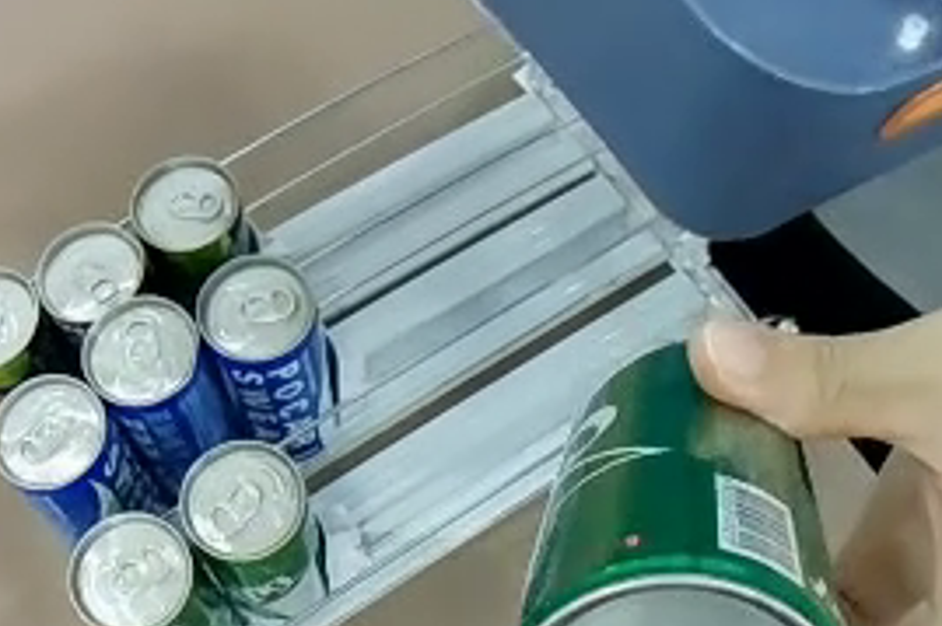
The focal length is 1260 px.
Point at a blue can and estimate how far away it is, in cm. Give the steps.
Pixel: (141, 347)
Endpoints: (117, 420), (202, 364)
Apparent size = √((202 - 117)² + (420 - 364)²) = 102 px
Actual size ≈ 4.4 cm
Distance from the camera = focal length × actual size / apparent size = 1260 × 4.4 / 102 = 54.4 cm
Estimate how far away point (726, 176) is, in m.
0.40
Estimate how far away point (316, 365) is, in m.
0.56
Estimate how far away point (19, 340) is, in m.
0.53
